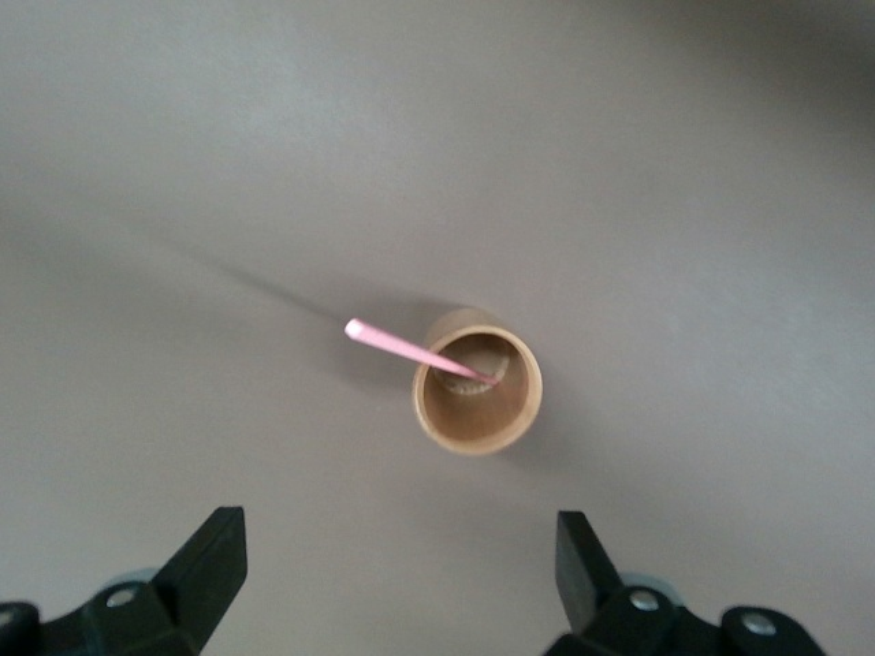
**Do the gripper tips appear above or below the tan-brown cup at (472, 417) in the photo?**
Below.

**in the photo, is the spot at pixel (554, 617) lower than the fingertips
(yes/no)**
Yes.

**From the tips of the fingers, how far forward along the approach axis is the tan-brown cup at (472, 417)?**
~0.224 m.

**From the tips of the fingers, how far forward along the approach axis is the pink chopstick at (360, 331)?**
~0.088 m.

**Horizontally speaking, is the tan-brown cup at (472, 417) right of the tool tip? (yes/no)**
Yes.

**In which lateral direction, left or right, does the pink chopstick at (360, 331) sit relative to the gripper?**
Left.

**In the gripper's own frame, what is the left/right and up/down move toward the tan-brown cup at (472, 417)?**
Right 0.036 m, down 0.031 m.

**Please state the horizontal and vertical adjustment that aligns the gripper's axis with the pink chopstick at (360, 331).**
Left 0.026 m, up 0.049 m.

